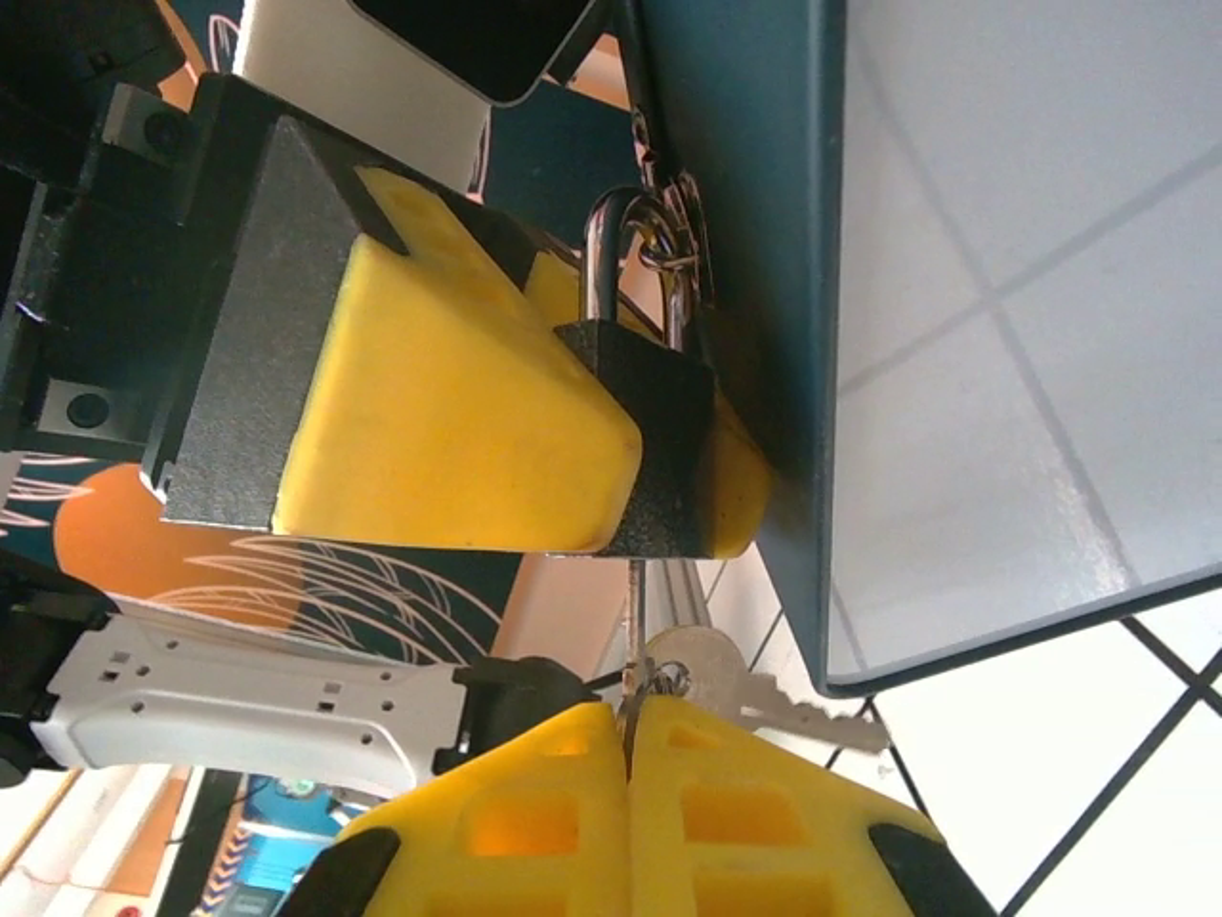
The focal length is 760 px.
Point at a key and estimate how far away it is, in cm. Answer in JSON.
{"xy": [690, 650], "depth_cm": 10.6}
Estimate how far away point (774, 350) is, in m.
0.09
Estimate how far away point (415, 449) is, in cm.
8.2
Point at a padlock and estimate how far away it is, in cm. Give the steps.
Position in the image: (659, 383)
Edge pixels: (604, 196), (673, 556)
Size in the image = √((673 − 604)² + (556 − 196)²) = 367 px
Physical size ≈ 4.7 cm
Depth = focal length × physical size ÷ size in the image = 760 × 4.7 ÷ 367 = 9.7 cm
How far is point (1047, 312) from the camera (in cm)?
7.5
